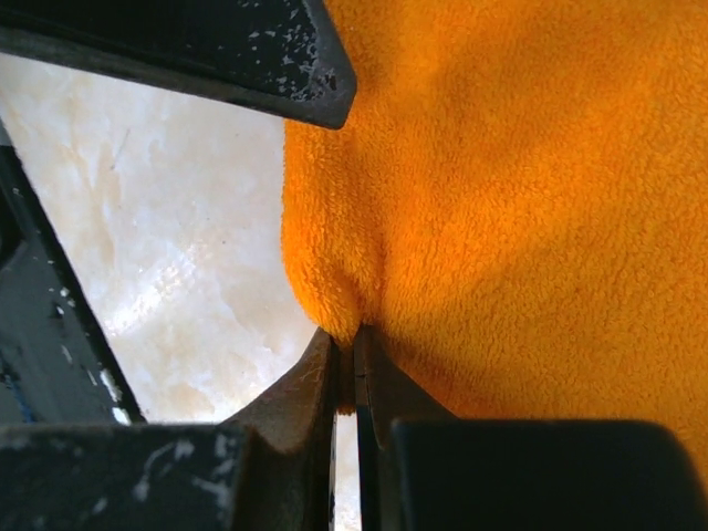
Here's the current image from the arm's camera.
Find the depth of the spot at (404, 100). In m, please. Just the number. 0.129
Check if the spot at (562, 204) is closer to camera than the spot at (116, 410). yes
I want to know how far the spot at (113, 147) is from the camera. In m, please. Just the number. 0.201
Which of these is closer to the viewer: the spot at (480, 24) or the spot at (283, 43)? spot at (283, 43)
How far back from the lens is the spot at (639, 233), in m? Just the number. 0.107
For the log: distance between the spot at (562, 204) and the spot at (639, 233), in m? Just the number. 0.018
